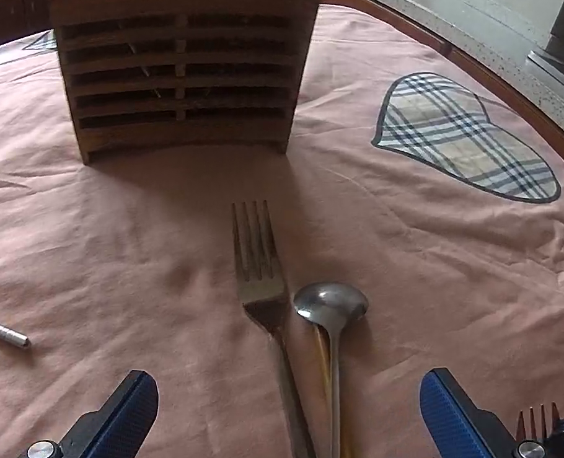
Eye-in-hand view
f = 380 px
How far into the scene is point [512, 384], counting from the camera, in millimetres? 158
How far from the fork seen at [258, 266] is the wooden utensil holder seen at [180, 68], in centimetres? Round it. 12
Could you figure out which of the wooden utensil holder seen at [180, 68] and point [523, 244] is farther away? point [523, 244]
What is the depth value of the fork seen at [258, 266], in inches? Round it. 7
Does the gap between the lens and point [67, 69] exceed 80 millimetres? yes
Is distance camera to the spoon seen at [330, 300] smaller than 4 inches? no
